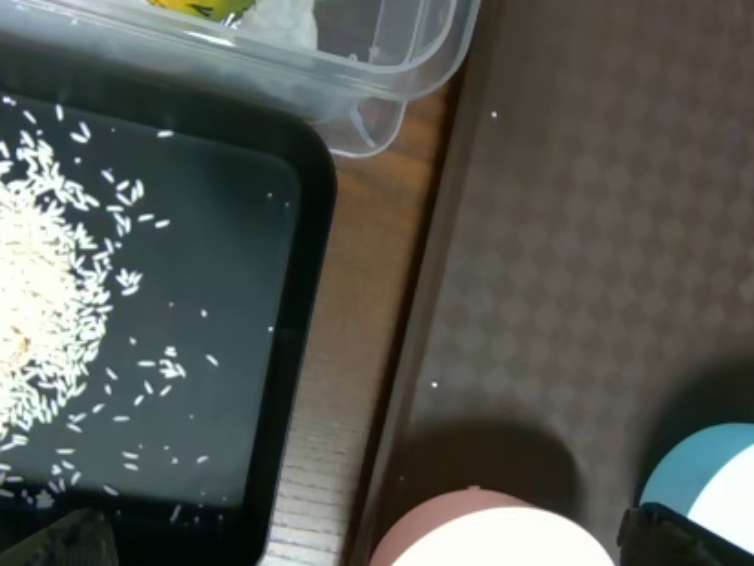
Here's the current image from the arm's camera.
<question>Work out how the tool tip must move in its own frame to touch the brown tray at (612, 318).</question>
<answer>right: 12.1 cm, down: 5.1 cm and forward: 19.1 cm</answer>
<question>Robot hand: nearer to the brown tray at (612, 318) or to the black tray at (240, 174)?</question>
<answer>the black tray</answer>
